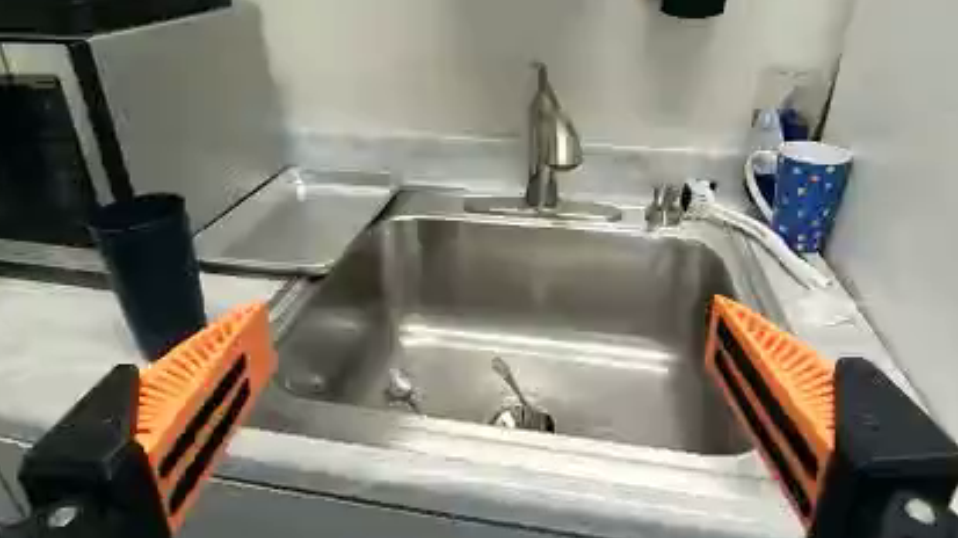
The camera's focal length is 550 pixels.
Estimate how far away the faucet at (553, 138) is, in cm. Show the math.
Physical span ≈ 18.3 cm
Edge pixels: (552, 210), (555, 94)
Span in the image = √((555 - 552)² + (210 - 94)²) = 116 px
Distance from the camera = focal length × physical span / span in the image = 550 × 18.3 / 116 = 86.8 cm
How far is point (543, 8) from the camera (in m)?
0.889
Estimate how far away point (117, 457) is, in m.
0.108
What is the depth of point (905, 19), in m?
0.613
